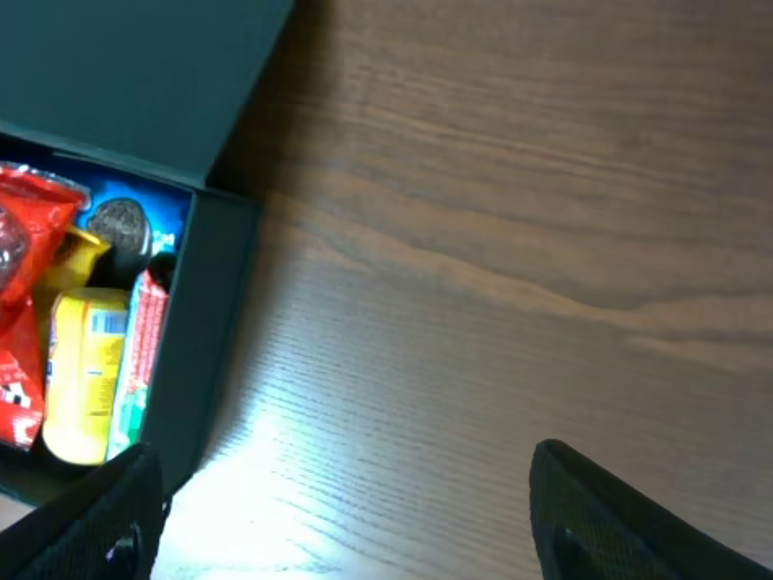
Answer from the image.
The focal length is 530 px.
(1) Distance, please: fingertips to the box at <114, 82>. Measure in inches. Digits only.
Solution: 9.3
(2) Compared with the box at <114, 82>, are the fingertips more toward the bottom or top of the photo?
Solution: bottom
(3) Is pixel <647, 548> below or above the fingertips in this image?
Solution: below
